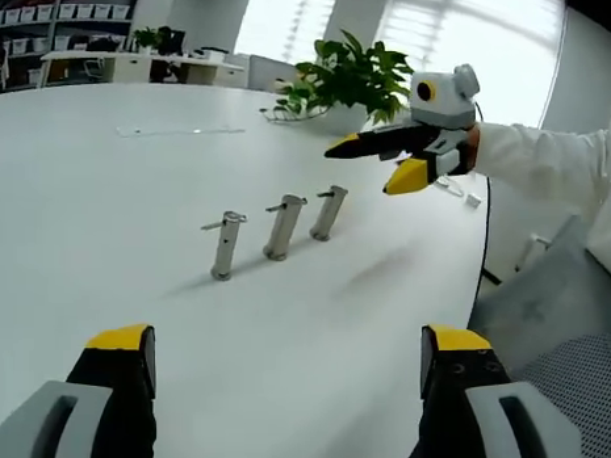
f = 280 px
The camera's distance to point [465, 185] comes out to 0.99 metres.
The camera's distance to point [137, 101] comes out to 0.59 metres.
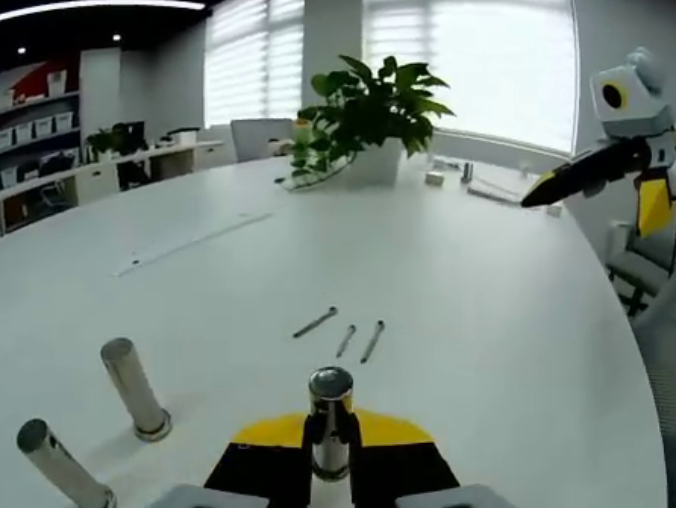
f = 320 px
The camera's distance to point [76, 428] comes out to 0.13 metres.
The camera's distance to point [276, 46] comes out to 2.81 metres.
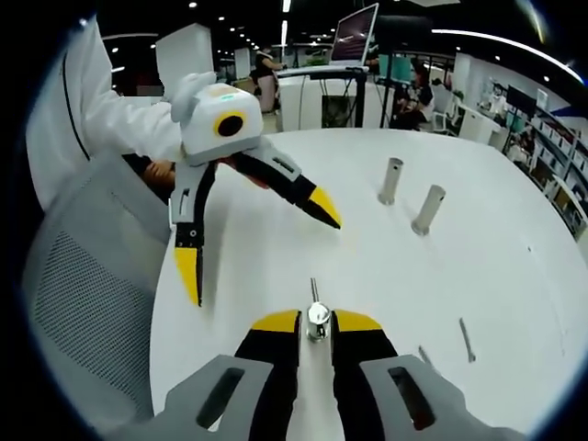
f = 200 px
The camera's distance to point [420, 336] comes out to 0.13 metres.
The camera's distance to point [421, 315] comes out to 0.15 metres.
